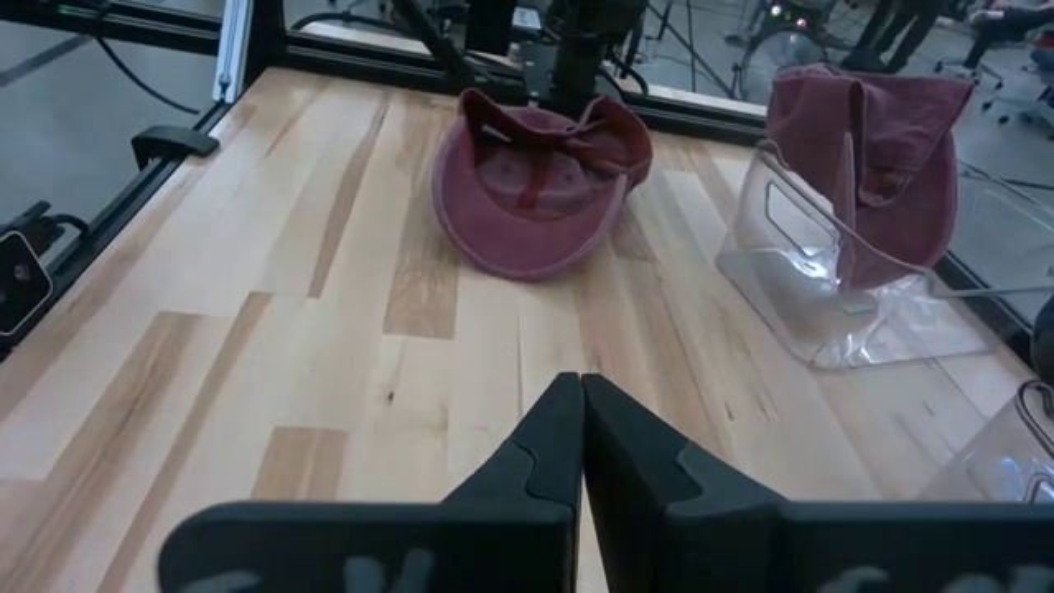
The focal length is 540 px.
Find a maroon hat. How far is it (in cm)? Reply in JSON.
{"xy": [536, 173], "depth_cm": 50.4}
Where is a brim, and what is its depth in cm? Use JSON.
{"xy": [517, 247], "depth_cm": 42.3}
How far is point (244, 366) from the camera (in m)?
0.300
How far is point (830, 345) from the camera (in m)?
0.412
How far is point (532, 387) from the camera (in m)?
0.331
